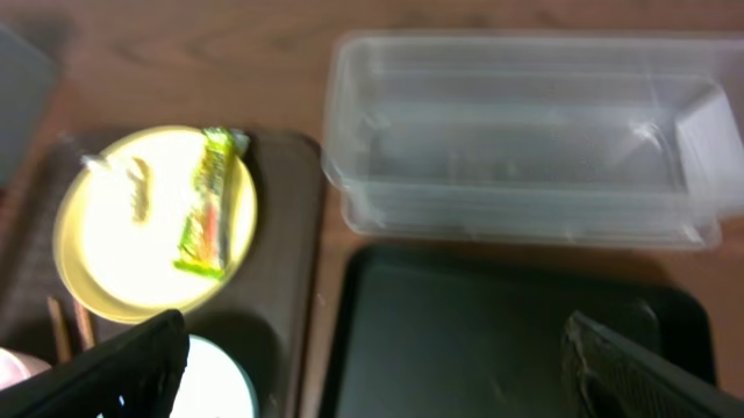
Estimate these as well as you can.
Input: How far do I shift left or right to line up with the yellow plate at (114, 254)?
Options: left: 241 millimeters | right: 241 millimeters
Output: left: 241 millimeters
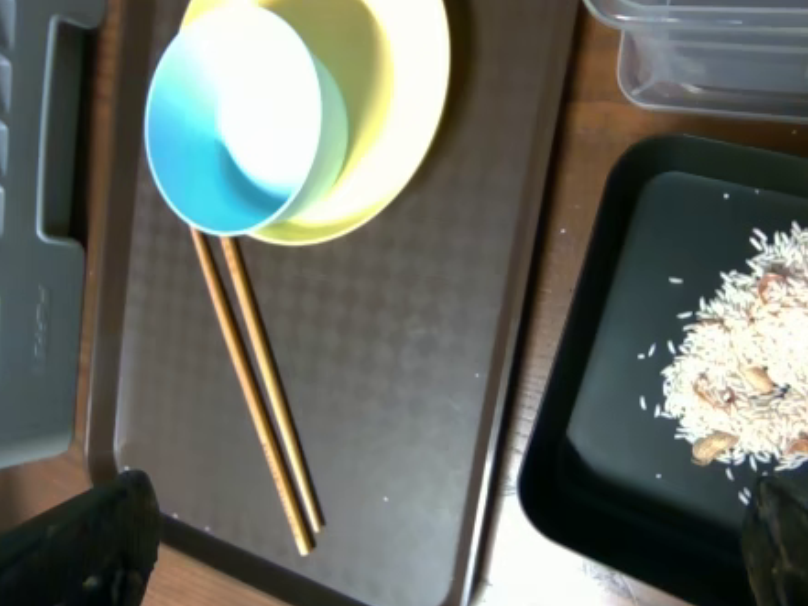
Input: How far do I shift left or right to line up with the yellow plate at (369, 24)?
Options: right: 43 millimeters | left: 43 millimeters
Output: left: 43 millimeters
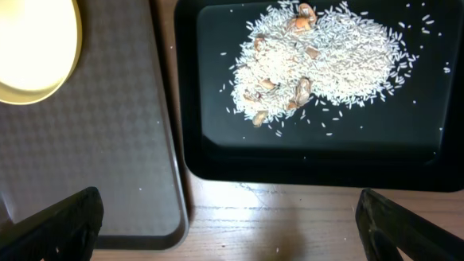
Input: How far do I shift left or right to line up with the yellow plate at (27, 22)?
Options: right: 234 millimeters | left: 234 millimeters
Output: left: 234 millimeters
